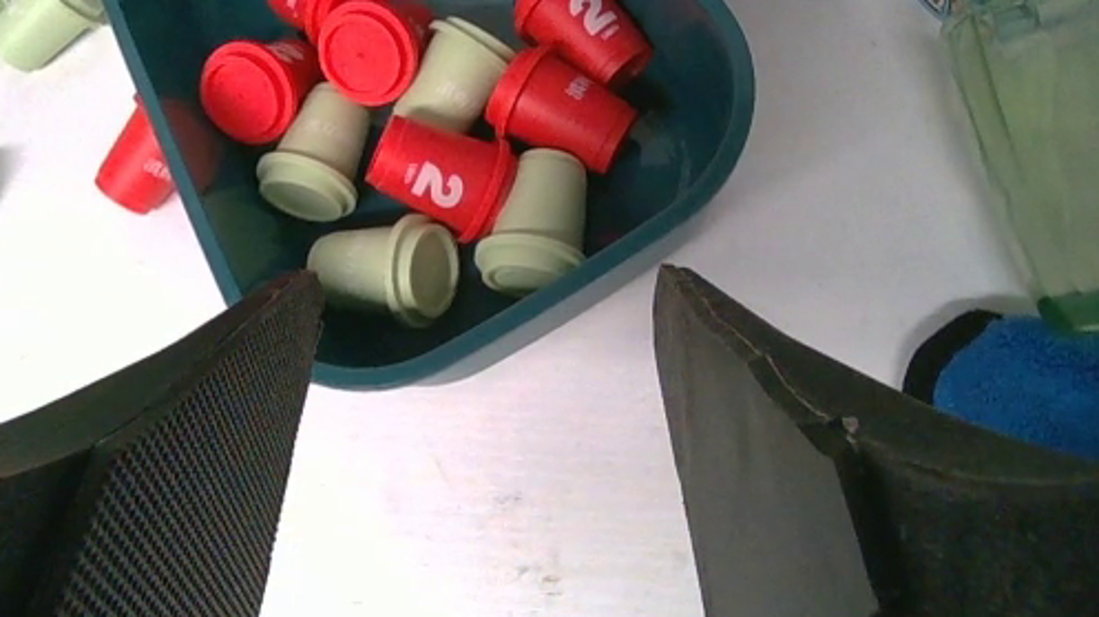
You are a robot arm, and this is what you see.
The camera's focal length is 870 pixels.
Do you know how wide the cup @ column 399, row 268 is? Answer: 3.0 cm
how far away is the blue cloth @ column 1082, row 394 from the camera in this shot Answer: It's roughly 23.3 cm from the lens.
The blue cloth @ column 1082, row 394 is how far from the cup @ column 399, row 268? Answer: Roughly 19.5 cm in a straight line.
